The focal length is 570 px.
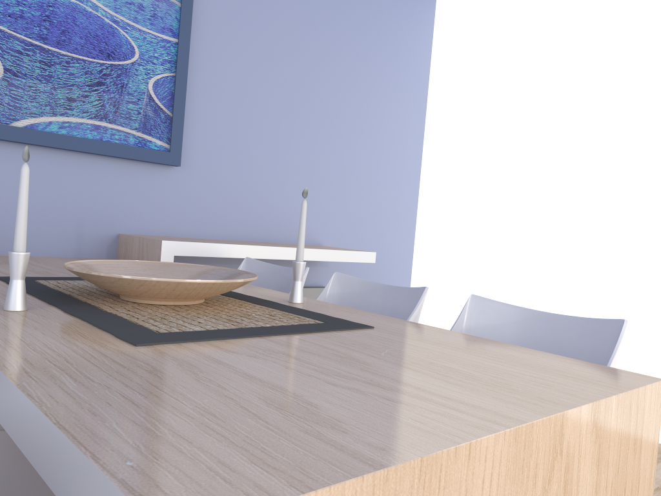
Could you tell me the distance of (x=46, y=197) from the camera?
2500 mm

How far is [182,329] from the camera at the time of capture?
1142mm

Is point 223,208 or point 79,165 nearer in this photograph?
point 79,165

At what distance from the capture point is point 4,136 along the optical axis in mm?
2309

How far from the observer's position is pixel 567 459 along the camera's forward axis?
82cm

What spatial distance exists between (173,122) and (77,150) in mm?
482

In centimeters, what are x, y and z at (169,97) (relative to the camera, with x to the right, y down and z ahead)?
(-78, -73, 277)

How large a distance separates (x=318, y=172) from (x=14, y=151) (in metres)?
1.68

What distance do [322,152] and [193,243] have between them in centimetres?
131

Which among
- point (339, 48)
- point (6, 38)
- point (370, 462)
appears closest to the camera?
point (370, 462)

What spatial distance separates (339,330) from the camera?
129 cm

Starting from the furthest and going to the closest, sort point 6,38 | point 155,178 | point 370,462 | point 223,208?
1. point 223,208
2. point 155,178
3. point 6,38
4. point 370,462

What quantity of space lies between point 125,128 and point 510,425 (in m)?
2.37

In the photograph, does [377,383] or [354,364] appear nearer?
[377,383]

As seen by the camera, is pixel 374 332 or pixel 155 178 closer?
pixel 374 332

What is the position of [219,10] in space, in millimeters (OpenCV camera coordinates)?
(-577, -1240, 2984)

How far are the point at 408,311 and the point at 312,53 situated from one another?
210cm

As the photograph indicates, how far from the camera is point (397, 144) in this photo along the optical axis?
398 cm

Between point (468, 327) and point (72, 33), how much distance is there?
205 centimetres

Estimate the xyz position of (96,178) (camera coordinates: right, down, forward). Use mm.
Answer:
(-1077, -319, 2635)

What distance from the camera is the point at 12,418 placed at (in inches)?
28.0

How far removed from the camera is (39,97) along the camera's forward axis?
2.38 meters

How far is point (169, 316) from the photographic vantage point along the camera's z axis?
4.18ft
